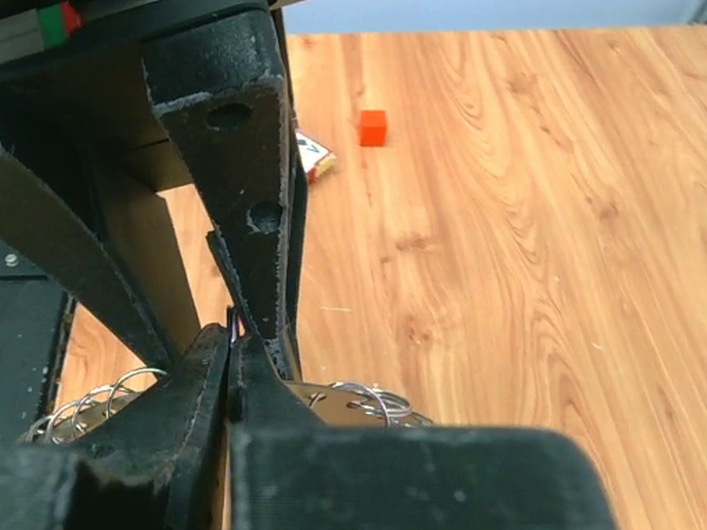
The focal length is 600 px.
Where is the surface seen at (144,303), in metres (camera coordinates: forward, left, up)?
(0.136, 0.050, -0.009)

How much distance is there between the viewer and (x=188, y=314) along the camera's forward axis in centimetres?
17.0

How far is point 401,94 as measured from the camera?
0.653 meters

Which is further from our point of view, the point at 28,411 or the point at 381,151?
the point at 381,151

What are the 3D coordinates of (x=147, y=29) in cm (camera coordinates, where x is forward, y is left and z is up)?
(9.0, 3.3, 3.7)

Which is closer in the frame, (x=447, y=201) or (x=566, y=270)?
(x=566, y=270)

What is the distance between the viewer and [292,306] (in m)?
0.150

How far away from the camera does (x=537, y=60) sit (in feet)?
2.327

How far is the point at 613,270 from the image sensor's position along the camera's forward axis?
535 mm

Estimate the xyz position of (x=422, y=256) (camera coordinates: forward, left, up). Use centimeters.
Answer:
(52.3, -5.6, 0.7)

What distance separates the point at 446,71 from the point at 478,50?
0.056m

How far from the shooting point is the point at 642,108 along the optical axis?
0.669m

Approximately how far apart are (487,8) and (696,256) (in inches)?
15.68

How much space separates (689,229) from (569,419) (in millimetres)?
233

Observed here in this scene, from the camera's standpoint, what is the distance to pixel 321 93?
2.117ft

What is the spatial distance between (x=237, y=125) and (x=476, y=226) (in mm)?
469

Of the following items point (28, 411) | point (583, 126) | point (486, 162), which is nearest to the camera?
point (28, 411)

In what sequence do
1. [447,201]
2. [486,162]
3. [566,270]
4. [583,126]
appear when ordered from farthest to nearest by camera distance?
[583,126] → [486,162] → [447,201] → [566,270]

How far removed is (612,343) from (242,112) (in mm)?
456

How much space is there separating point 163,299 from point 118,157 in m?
0.039

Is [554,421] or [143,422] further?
[554,421]

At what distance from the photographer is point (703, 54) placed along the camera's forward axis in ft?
2.416

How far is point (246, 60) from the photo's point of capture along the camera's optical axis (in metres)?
0.091
